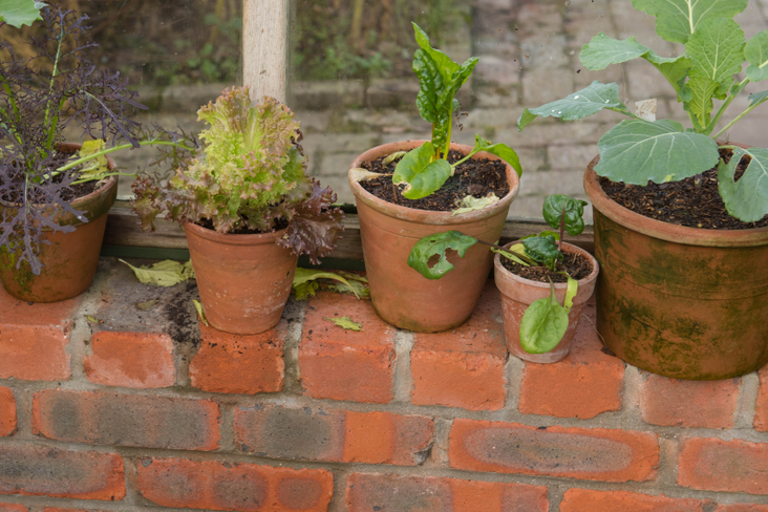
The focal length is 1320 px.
Before I do anything, I need to know how wide the plant in pot seen at (431,204) is. Measure in feet. Return JSON. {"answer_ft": 0.5}
what depth is the red brick seen at (553,451) at
Measure in feet. Return JSON. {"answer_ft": 4.5}
What's the physical length of the red brick seen at (553,451) in feet? Return JSON. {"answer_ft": 0.7}
Planning a pinch grasp on the small clay pot seen at (402,236): how wide is it in feet? Return JSON. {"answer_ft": 0.6}
